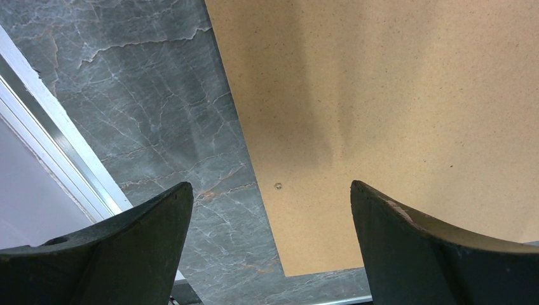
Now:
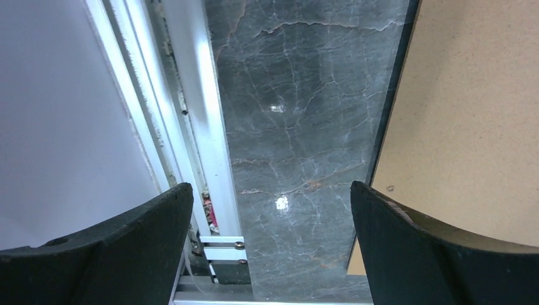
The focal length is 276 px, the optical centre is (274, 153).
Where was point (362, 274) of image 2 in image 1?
[305, 273]
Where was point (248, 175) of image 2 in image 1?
[142, 195]
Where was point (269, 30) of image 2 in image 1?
[89, 59]
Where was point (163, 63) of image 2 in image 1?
[27, 105]
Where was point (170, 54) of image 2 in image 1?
[28, 96]
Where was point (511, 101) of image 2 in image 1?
[352, 80]
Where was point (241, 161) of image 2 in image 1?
[128, 184]
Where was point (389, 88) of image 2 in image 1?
[229, 90]
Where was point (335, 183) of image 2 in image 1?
[227, 189]
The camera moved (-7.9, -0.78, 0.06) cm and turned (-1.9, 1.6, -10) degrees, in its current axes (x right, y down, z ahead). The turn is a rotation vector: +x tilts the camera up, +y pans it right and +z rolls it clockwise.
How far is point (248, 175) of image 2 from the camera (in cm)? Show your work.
Match in image 1: (142, 195)
Lens distortion: small
Corrected for the turn = (142, 195) rotated by (1.9, -1.6, 10) degrees = (128, 162)
Disparity in x = 128 - 248 = -120 px
Pixels from centre = 128 - 274 = -146 px
Depth = (focal length · move right - pixels from centre · move ahead) / disparity = (276 · (-7.9) - (-146) · 0.06) / (-120) = (-2180.4 - (-8.76)) / (-120) = -2171.64 / (-120) = 18.1 cm
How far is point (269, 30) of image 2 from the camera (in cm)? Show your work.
Match in image 1: (89, 59)
Lens distortion: small
Corrected for the turn = (89, 59) rotated by (1.9, -1.6, 10) degrees = (96, 14)
Disparity in x = 96 - 269 = -173 px
Pixels from centre = 96 - 274 = -178 px
Depth = (focal length · move right - pixels from centre · move ahead) / disparity = (276 · (-7.9) - (-178) · 0.06) / (-173) = (-2180.4 - (-10.68)) / (-173) = -2169.72 / (-173) = 12.5 cm
